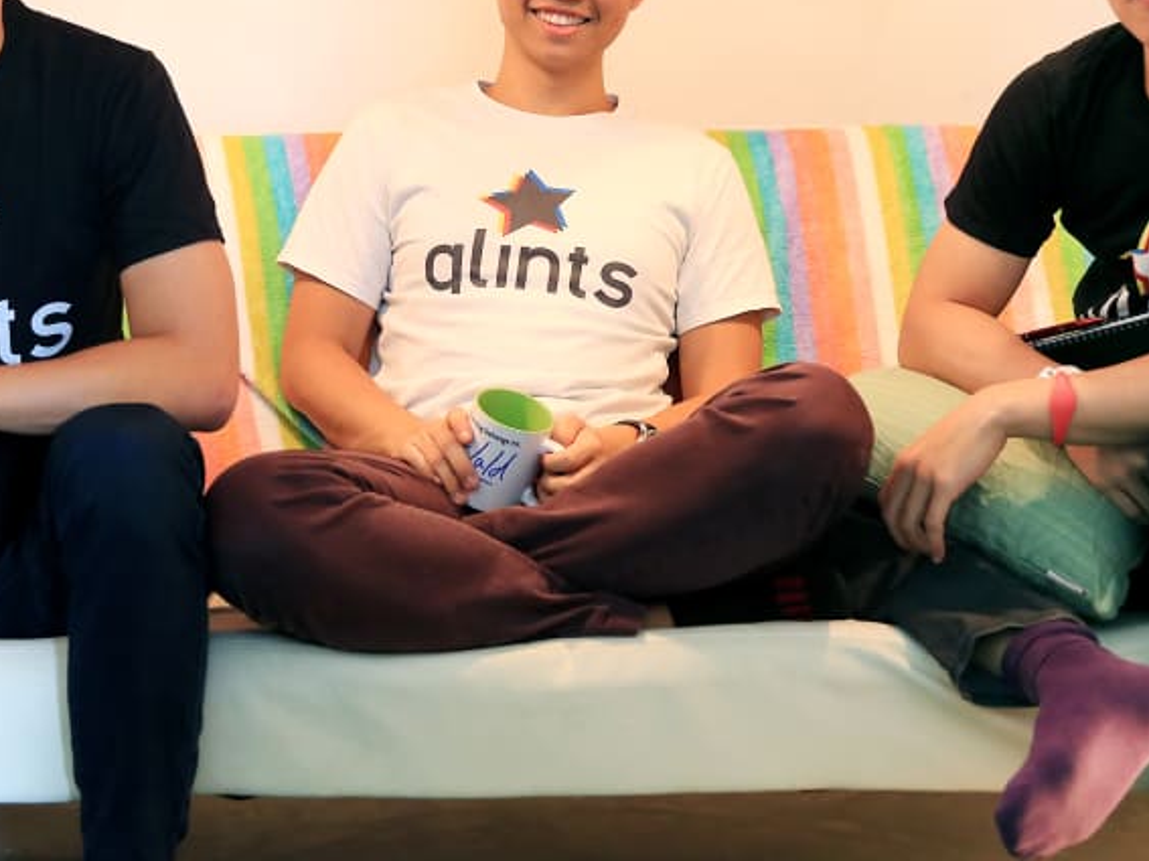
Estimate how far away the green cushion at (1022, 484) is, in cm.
182.0
